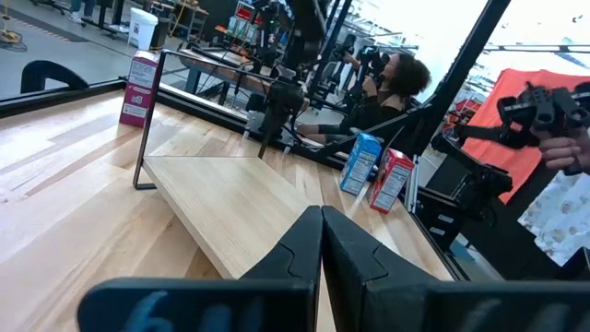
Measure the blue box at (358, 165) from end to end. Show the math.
True size ≈ 13.5 cm
Opposite edges: (347, 191), (372, 137)
Apparent size = sqrt((372 - 347)^2 + (191 - 137)^2) = 60 px
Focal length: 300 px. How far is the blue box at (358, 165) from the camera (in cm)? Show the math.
Depth = focal length * true size / apparent size = 300 * 13.5 / 60 = 67.5 cm
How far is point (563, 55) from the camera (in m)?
3.30
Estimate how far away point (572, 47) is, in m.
3.24
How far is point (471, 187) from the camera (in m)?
0.84
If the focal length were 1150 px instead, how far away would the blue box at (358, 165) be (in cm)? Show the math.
Depth = focal length * true size / apparent size = 1150 * 13.5 / 60 = 258.8 cm
